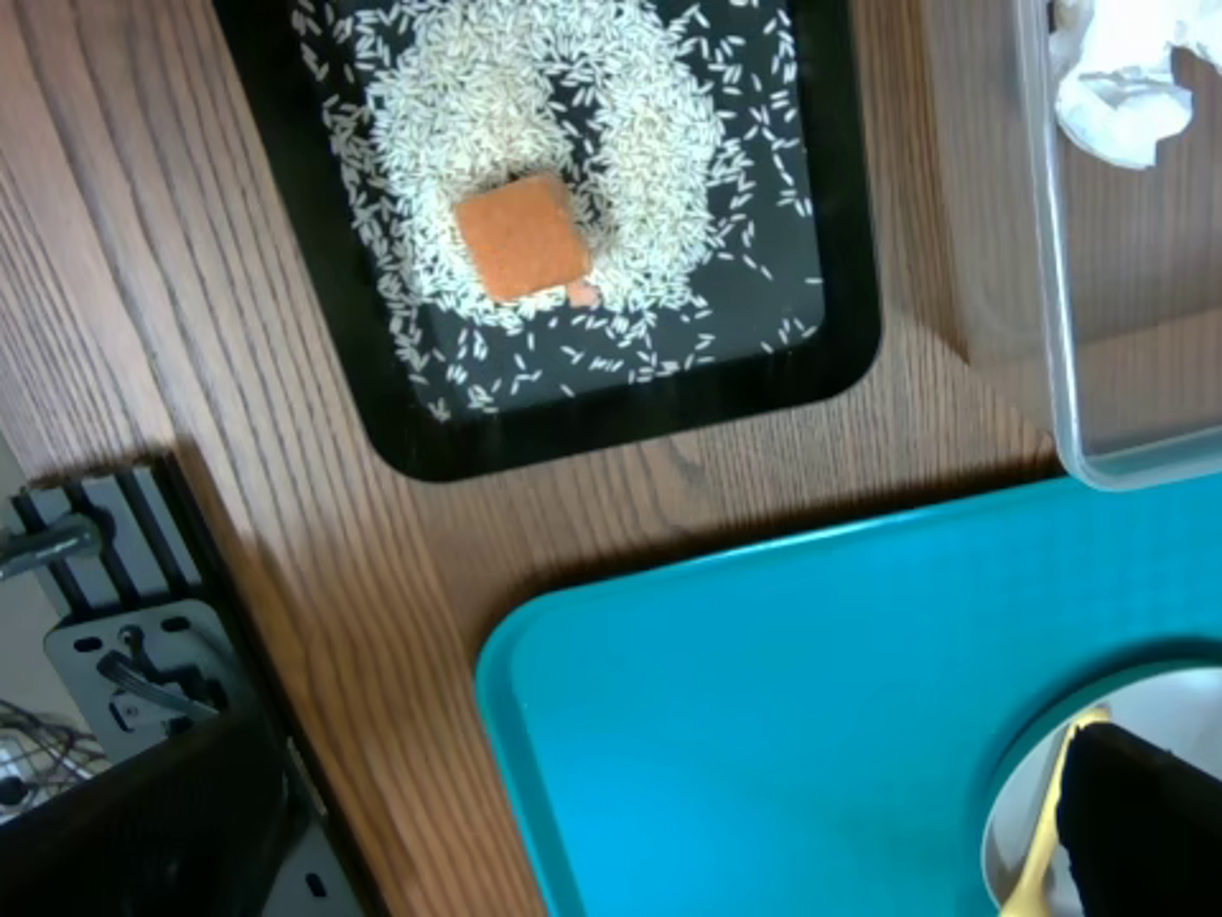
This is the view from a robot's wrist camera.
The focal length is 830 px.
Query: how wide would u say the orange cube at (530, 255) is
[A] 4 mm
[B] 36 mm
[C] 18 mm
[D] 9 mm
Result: B
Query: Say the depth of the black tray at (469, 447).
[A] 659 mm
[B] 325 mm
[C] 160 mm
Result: B
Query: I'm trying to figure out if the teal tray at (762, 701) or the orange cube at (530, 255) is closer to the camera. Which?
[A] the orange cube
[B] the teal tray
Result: A
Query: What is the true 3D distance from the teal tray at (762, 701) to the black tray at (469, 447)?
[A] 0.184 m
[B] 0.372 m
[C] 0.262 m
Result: A
